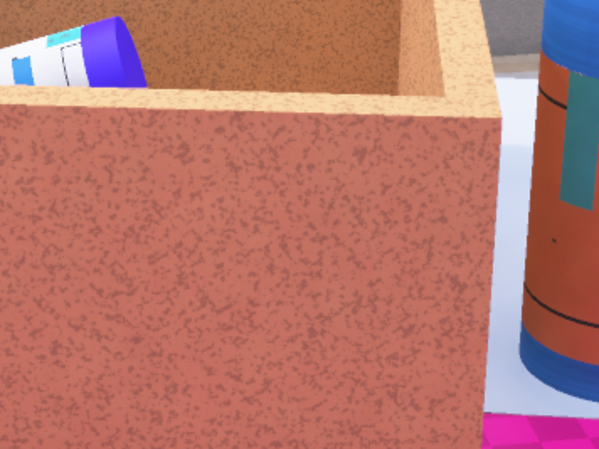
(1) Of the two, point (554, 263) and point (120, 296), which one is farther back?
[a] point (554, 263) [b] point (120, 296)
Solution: [a]
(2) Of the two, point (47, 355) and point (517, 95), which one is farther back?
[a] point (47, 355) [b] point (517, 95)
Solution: [b]
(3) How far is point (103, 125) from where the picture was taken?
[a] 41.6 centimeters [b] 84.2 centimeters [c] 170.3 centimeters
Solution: [a]
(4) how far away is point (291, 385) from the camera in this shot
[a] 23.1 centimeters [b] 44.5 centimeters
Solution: [b]
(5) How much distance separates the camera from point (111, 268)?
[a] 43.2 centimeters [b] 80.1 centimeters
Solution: [a]
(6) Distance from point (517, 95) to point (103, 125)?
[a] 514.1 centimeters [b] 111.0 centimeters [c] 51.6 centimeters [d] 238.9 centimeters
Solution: [c]
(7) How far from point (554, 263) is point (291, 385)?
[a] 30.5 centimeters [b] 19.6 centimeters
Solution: [b]
